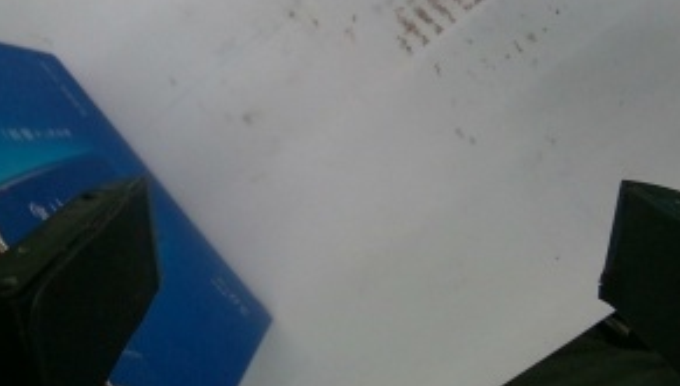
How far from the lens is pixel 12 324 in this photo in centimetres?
6.0

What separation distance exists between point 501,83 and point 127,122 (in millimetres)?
258

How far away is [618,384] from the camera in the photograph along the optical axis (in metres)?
0.51

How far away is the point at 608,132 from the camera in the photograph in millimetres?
336

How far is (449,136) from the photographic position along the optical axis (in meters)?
0.34

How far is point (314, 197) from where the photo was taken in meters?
0.35

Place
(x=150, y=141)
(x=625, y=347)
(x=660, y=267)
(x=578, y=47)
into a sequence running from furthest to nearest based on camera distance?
(x=625, y=347) > (x=150, y=141) > (x=578, y=47) > (x=660, y=267)

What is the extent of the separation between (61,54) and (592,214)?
0.38 meters

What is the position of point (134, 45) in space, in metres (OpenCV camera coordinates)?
(-0.143, -0.103, 0.343)

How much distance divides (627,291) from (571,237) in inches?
10.85

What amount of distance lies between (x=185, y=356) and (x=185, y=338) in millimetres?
12

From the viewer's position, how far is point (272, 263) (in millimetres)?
363

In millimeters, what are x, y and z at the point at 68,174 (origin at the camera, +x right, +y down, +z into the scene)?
(-146, -10, 268)

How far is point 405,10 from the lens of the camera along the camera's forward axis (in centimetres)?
33.0

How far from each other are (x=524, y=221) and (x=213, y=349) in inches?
8.52

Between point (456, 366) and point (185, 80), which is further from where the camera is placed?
point (456, 366)

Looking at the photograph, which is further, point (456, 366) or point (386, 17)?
point (456, 366)

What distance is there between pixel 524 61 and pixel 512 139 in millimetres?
51

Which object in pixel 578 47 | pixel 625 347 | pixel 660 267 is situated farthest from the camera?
pixel 625 347

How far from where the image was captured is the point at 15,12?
344mm

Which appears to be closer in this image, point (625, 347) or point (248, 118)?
point (248, 118)

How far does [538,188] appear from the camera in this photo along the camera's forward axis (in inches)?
13.56

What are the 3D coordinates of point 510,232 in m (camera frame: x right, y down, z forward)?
(0.116, 0.027, 0.351)
